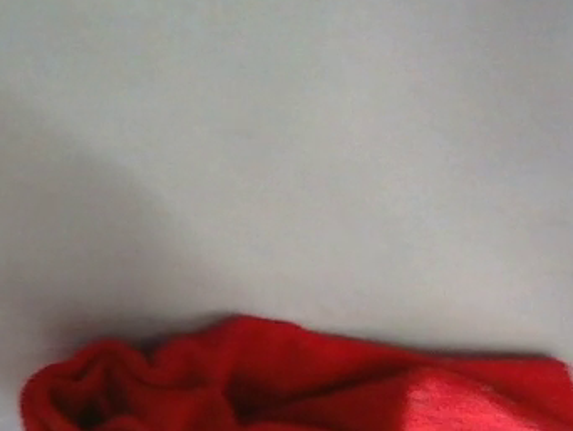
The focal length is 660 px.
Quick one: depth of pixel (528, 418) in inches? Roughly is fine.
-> 6 in.
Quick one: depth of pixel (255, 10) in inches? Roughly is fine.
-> 4 in.
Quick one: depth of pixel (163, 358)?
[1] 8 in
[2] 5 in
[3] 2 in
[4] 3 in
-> [2]
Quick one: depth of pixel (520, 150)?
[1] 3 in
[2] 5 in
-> [2]
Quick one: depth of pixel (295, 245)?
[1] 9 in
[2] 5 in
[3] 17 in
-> [2]
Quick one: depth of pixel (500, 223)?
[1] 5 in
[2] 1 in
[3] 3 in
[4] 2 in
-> [1]
